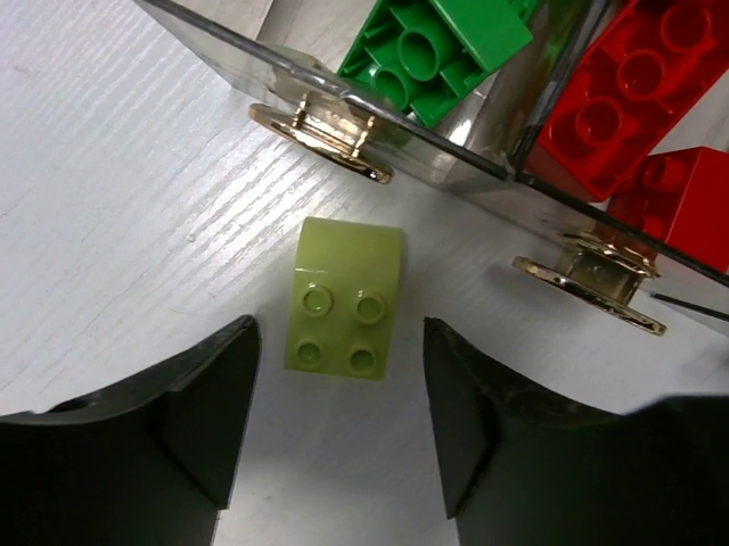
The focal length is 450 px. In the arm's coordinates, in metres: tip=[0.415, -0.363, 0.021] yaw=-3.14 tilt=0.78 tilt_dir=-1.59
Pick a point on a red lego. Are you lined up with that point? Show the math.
Red lego: pixel (662, 54)
Spot straight below the gripper: (340, 327)
Gap right in the picture ≈ 0.089 m
Gap up in the picture ≈ 0.081 m
Picture right, in the arm's axes = (cos(yaw), sin(yaw)) = (cos(-3.14), sin(-3.14)) = (-1.000, -0.002)
Picture up, in the arm's axes = (-sin(yaw), cos(yaw)) = (0.002, -1.000)
Move = gap right × picture right + gap up × picture up = 0.089 × (-1.000, -0.002) + 0.081 × (0.002, -1.000) = (-0.089, -0.081) m
Target = tip + move = (0.415, -0.363) + (-0.089, -0.081) = (0.326, -0.444) m
Length of the move = √((-0.089)² + (-0.081)²) = 0.120 m
Lined up (within 0.02 m)? 0.120 ≥ 0.02, so no
